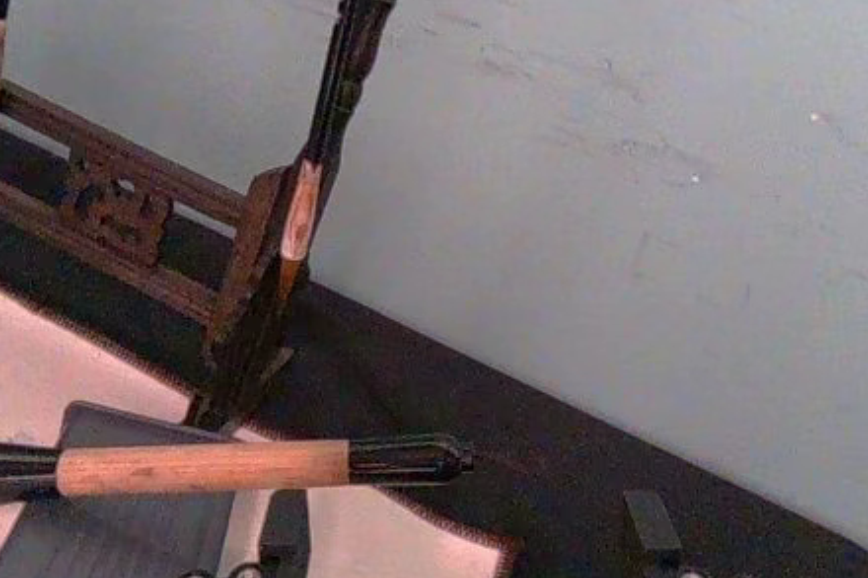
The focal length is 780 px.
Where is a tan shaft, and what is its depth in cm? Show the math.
Pixel: (129, 470)
Opposite edges: (55, 473), (347, 463)
Size in pixels = √((347 − 55)² + (473 − 463)²) = 292 px
Real size ≈ 8.5 cm
Distance = focal length × real size / size in pixels = 780 × 8.5 / 292 = 22.7 cm
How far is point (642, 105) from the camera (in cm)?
40.7
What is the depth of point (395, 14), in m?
0.425
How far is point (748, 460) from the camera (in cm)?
46.0
